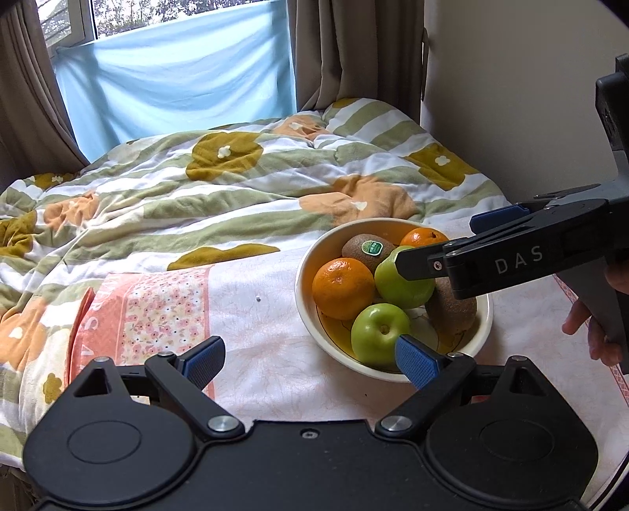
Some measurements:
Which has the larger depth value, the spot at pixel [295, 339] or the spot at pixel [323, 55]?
The spot at pixel [323, 55], I'd say.
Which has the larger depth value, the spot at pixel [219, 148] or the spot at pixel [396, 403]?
The spot at pixel [219, 148], I'd say.
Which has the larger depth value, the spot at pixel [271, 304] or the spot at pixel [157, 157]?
The spot at pixel [157, 157], I'd say.
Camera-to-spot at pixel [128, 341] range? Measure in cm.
It's 27.4 cm away.
